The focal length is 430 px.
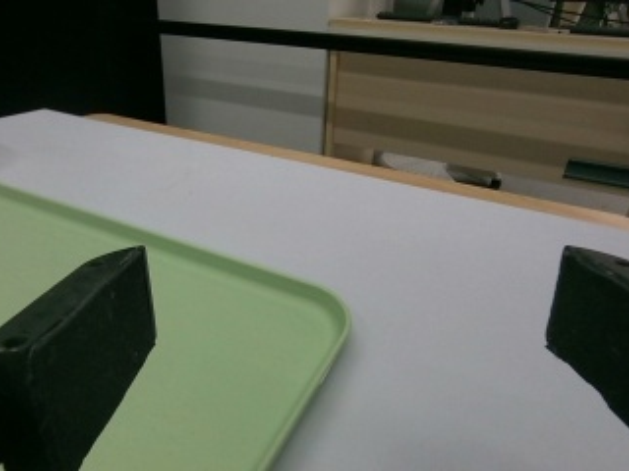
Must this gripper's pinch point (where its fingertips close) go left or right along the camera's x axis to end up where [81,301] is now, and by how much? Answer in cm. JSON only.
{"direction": "left", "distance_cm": 4.6}

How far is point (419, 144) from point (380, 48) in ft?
1.366

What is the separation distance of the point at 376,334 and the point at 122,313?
17.8 cm

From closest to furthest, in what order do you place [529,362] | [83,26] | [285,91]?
[529,362], [83,26], [285,91]

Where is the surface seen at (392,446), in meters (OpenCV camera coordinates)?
(0.032, 0.088, 0.176)

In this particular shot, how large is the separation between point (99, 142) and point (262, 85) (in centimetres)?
116.1

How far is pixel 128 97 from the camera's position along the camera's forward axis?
1.419 meters

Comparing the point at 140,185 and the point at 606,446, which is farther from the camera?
the point at 140,185

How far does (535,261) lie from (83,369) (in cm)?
32.3

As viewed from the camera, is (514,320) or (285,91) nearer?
(514,320)

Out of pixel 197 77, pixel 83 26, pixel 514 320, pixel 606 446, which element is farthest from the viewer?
pixel 197 77

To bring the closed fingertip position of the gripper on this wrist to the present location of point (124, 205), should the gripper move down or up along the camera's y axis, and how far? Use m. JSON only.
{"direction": "up", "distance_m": 0.035}

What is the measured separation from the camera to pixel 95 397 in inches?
2.83

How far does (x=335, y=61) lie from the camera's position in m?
1.387

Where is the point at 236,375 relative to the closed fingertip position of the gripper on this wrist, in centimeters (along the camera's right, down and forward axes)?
(-4.5, 5.9, 9.1)

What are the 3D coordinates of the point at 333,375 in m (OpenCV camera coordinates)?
(0.009, 0.069, 0.209)

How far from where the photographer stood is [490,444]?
0.180 metres

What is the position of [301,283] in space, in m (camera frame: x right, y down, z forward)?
(-0.008, 0.029, 0.256)

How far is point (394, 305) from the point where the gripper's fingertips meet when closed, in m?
0.160

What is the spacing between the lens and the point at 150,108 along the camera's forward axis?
1523mm

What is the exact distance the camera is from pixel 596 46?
996 millimetres

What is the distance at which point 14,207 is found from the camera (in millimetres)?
345

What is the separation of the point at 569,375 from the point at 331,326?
12.4 cm

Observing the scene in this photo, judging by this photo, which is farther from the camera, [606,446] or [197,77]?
[197,77]

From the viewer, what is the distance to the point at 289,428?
17.1cm

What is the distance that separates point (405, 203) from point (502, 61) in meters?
0.765

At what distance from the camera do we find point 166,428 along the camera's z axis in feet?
0.577
